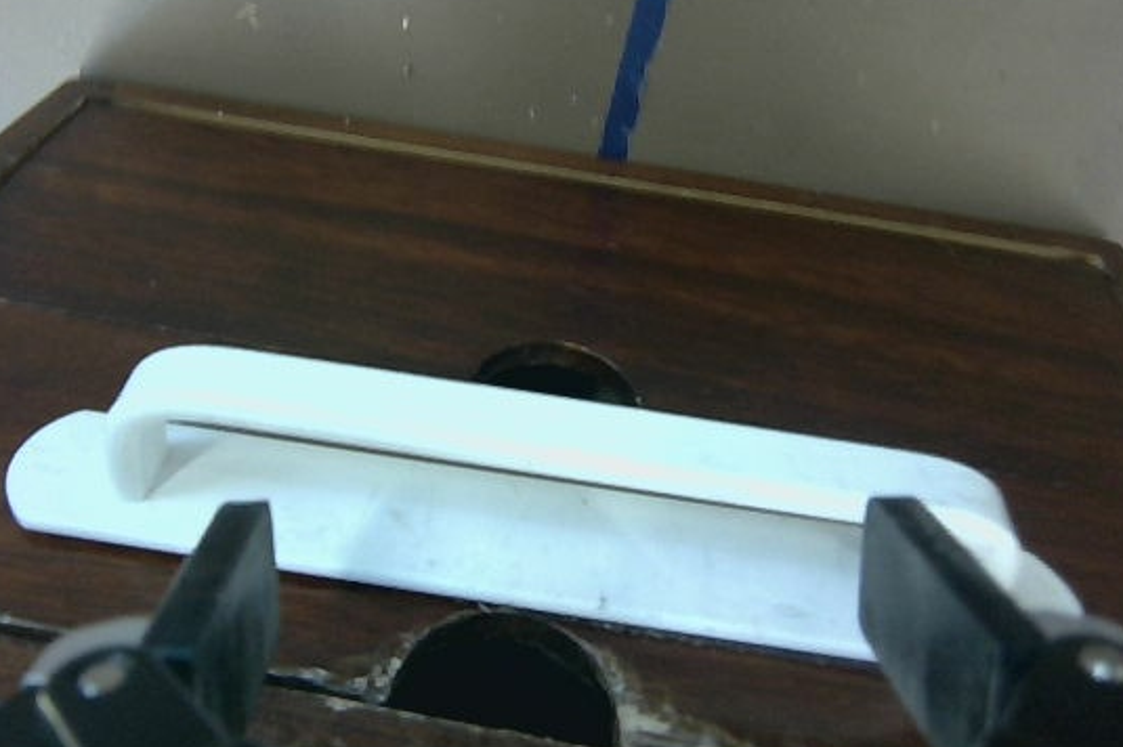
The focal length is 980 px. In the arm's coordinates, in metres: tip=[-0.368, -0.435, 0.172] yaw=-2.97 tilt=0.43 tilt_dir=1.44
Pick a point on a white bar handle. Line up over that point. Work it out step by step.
White bar handle: at (544, 443)
Going straight down, the gripper lands at: (575, 439)
Gap right in the image ≈ -0.005 m
Gap up in the image ≈ -0.001 m
Image right, in the arm's axes = (cos(yaw), sin(yaw)) = (cos(-2.97), sin(-2.97)) = (-0.985, -0.171)
Image up, in the arm's axes = (-sin(yaw), cos(yaw)) = (0.171, -0.985)
Move = gap right · image right + gap up · image up = -0.005 · (-0.985, -0.171) + (-0.001) · (0.171, -0.985) = (0.005, 0.002) m
Target = tip + move = (-0.368, -0.435) + (0.005, 0.002) = (-0.363, -0.433) m
Distance to move = √(0.005² + 0.002²) = 0.005 m
Lined up before moving (within 0.02 m)? 0.005 < 0.02, so yes
